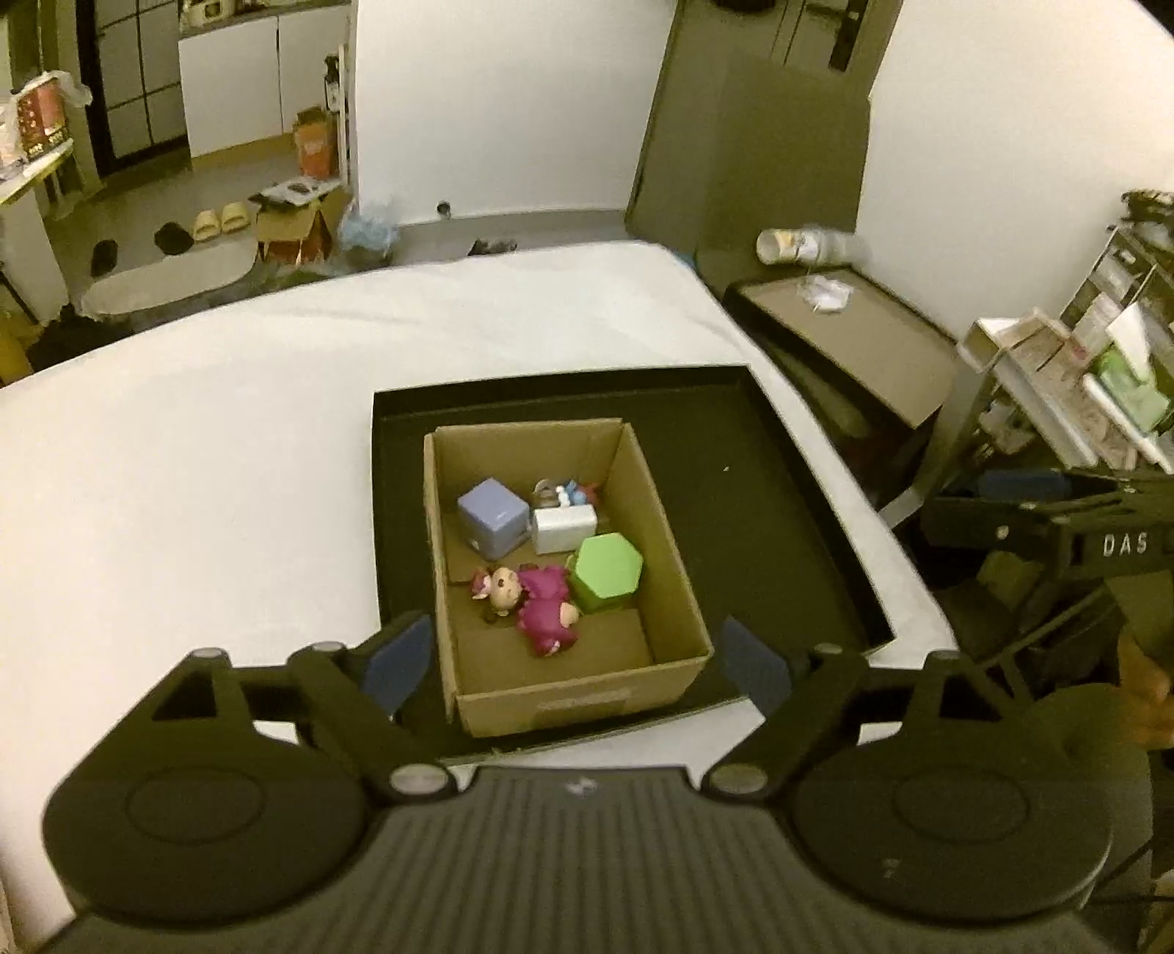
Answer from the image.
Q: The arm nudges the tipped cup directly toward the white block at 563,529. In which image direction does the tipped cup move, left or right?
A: left
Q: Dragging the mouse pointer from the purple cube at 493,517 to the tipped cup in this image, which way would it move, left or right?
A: right
